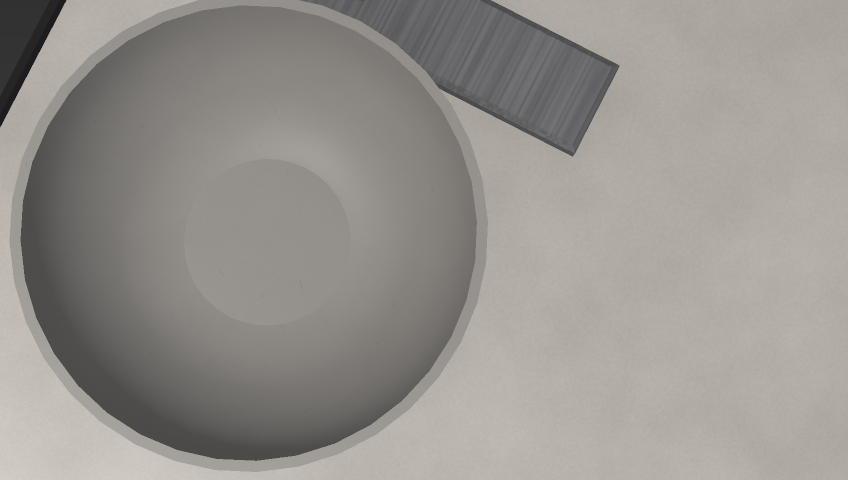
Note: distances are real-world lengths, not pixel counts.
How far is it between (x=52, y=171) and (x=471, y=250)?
12.0 cm

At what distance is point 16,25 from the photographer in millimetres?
466

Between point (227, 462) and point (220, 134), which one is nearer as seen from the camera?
point (227, 462)

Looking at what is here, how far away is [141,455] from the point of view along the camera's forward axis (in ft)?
1.54

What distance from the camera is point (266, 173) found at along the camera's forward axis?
0.47m

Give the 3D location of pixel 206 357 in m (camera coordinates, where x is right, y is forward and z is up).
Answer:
(-0.065, 0.461, -0.035)

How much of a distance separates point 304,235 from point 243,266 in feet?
0.07

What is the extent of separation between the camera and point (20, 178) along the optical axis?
1.378ft

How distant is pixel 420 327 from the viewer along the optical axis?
1.460ft

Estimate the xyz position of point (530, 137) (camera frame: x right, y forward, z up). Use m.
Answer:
(0.033, 0.474, 0.032)

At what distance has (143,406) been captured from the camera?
0.43 meters

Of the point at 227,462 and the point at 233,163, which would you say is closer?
the point at 227,462

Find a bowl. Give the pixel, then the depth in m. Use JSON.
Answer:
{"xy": [248, 233], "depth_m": 0.468}

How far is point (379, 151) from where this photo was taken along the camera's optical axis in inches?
18.15

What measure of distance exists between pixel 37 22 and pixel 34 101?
0.03 meters

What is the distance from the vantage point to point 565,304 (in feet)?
1.54
